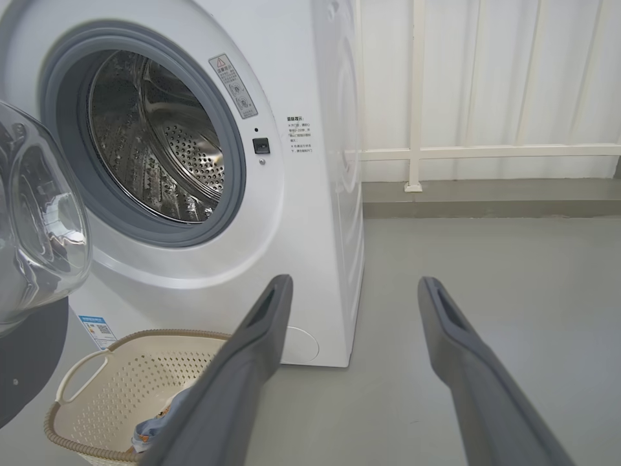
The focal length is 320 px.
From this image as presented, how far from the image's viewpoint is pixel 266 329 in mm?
78

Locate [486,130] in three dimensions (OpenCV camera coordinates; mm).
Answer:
(641, -376, 1104)

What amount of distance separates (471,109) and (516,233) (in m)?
0.459

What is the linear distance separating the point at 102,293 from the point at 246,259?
0.314m

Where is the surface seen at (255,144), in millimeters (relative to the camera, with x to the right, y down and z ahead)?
(-75, -121, 446)

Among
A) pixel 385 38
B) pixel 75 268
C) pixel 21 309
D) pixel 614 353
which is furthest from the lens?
pixel 385 38

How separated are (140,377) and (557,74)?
4.716 feet

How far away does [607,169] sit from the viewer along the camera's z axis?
1117mm

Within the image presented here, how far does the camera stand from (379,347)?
26.46 inches

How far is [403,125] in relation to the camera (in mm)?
1151

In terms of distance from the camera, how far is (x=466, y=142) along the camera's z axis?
1122mm

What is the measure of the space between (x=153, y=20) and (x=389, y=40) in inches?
34.17

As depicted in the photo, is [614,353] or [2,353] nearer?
[2,353]

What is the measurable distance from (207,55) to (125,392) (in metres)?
0.589

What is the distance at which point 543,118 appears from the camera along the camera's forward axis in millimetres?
1034

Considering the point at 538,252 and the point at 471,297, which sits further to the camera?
the point at 538,252

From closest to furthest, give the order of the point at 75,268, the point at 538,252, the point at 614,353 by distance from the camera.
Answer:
the point at 75,268 → the point at 614,353 → the point at 538,252

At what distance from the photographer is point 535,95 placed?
1009mm

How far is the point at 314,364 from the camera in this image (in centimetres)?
62.1

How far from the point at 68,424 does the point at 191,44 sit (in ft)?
1.899

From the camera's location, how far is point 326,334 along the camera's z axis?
57.3 cm

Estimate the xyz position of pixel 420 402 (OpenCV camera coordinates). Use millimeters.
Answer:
(194, 300, 546)
